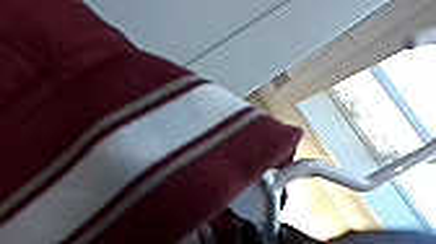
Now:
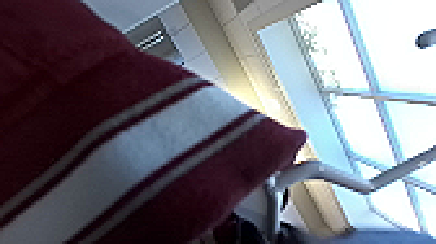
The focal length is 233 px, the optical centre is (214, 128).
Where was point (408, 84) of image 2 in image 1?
out of view
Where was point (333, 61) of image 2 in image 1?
[380, 125]
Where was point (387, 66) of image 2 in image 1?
out of view
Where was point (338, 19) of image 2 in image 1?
[376, 87]
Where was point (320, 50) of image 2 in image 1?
[364, 117]
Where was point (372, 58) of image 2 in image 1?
[423, 120]
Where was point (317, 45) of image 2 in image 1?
[361, 112]
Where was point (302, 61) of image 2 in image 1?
[347, 127]
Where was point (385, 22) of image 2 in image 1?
[425, 86]
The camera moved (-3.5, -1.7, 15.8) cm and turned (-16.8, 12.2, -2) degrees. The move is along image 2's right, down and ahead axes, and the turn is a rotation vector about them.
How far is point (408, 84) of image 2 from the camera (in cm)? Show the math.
Same point in image 1: out of view, so can't triangulate
Depth by eye ≈ 171.3 cm
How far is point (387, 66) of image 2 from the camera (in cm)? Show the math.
Same point in image 1: out of view, so can't triangulate
Depth by eye ≈ 174.4 cm
